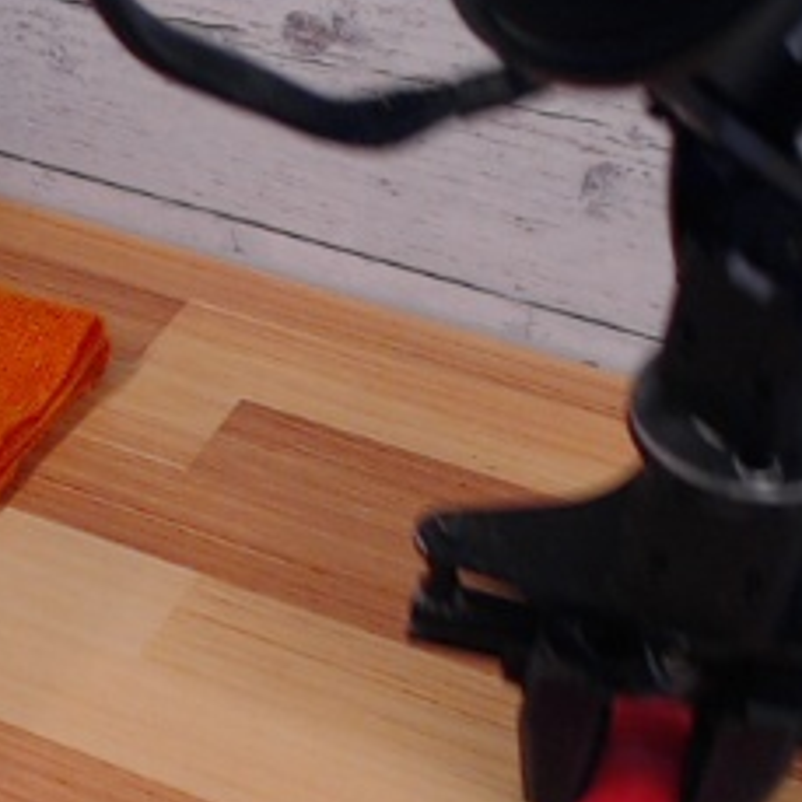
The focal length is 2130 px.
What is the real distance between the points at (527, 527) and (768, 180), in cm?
8.3
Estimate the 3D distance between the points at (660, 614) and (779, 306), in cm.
7.4
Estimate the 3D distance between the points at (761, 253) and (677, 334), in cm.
2.3
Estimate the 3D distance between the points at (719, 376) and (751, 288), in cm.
1.9
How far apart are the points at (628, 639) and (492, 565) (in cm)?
3.3
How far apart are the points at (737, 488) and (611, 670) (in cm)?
7.0
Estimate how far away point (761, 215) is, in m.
0.331
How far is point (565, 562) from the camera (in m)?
0.389
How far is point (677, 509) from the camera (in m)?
0.360
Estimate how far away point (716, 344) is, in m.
0.337
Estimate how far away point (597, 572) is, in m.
0.388
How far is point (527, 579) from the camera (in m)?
0.387
